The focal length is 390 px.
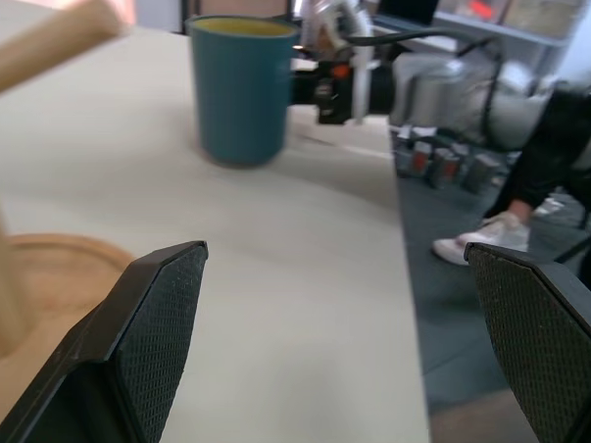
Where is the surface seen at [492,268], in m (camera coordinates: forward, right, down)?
(0.088, 0.046, 0.011)

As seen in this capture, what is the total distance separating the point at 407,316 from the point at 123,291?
0.19m

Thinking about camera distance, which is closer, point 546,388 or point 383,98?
point 546,388

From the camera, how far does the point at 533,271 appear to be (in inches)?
2.94

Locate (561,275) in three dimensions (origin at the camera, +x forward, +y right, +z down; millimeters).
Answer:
(72, 51, 10)

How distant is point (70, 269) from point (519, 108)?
1.139 ft

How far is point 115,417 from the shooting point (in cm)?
6.2

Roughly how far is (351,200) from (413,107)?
10.7 centimetres

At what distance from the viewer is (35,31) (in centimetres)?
10.9

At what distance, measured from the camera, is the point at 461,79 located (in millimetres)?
326

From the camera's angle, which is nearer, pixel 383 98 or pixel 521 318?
pixel 521 318

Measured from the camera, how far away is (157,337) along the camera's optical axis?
71mm

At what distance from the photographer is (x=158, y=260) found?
8.0 cm

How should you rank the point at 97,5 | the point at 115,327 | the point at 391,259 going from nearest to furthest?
the point at 115,327 < the point at 97,5 < the point at 391,259

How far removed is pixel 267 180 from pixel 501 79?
21.2 centimetres

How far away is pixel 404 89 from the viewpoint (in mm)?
338

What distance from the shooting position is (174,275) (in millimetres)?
81

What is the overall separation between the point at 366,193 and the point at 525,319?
10.12 inches

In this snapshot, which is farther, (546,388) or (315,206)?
(315,206)

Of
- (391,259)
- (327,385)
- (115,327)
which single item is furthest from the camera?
(391,259)

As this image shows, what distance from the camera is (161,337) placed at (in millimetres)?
73

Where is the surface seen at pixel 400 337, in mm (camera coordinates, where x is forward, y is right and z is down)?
(214, 58, 65)
